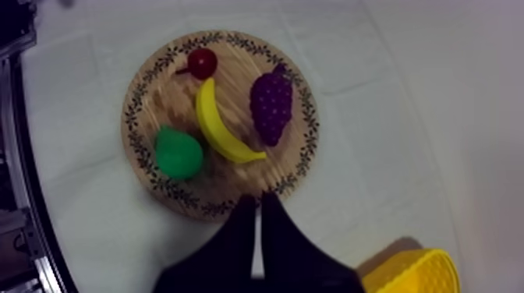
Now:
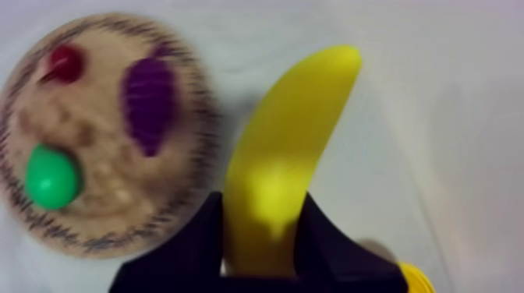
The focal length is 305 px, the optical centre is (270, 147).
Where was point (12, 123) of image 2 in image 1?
[145, 101]
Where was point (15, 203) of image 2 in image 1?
[142, 165]
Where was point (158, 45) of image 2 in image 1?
[275, 64]
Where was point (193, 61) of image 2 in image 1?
[301, 81]
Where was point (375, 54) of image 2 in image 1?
[424, 93]
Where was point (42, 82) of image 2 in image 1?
[175, 74]
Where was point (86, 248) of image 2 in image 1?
[205, 211]
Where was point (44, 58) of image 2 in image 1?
[178, 56]
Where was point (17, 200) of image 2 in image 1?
[145, 164]
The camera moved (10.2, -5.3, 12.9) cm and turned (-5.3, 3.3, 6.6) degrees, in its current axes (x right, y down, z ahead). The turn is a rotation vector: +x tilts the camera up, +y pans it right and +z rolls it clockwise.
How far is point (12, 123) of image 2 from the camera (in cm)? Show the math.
Same point in image 1: (145, 101)
Lens distortion: too large to triangulate
Estimated depth ≈ 27.8 cm
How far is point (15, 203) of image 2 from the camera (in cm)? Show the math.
Same point in image 1: (142, 165)
Lens distortion: too large to triangulate
Estimated depth ≈ 26.7 cm
